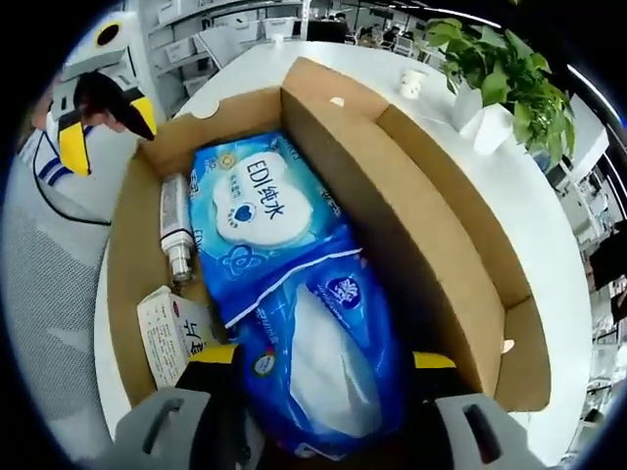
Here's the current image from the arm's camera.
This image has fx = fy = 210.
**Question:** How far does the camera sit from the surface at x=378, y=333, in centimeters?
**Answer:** Approx. 10.1 cm

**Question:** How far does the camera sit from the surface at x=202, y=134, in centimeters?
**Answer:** Approx. 15.4 cm

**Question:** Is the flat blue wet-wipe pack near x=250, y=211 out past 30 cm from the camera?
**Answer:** No

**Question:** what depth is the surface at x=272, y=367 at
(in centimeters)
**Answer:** Approx. 9.3 cm

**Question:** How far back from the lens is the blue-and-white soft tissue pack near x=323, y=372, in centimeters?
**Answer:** Approx. 9.3 cm

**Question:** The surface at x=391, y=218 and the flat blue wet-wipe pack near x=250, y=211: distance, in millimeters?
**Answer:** Approx. 100 mm

